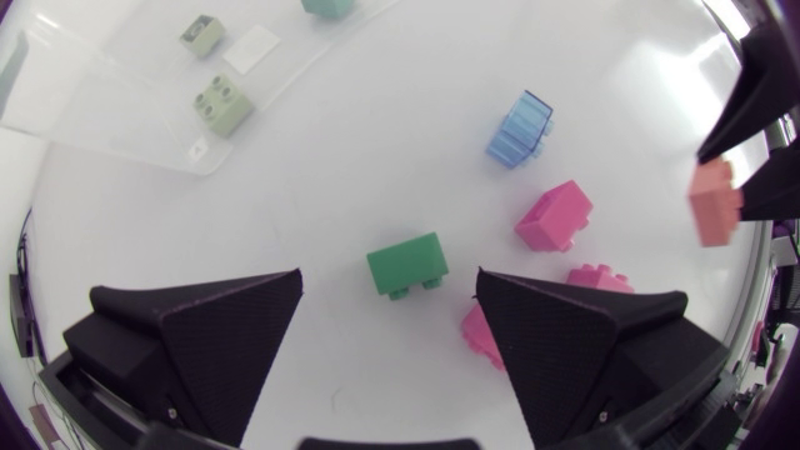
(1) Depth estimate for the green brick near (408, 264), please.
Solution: Roughly 4.6 inches.
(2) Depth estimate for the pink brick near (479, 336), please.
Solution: Roughly 4.4 inches.
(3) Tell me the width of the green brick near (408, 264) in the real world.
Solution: 0.8 inches wide.
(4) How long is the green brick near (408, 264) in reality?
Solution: Around 1.3 inches, longest side.
